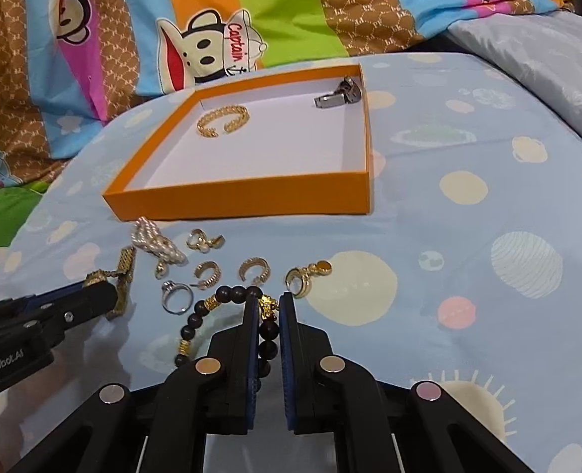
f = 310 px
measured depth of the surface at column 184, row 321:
7 in
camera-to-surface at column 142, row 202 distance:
9 in
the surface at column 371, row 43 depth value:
18 in
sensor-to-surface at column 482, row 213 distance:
7 in
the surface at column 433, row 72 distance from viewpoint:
13 in
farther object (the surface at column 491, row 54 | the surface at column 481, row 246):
the surface at column 491, row 54
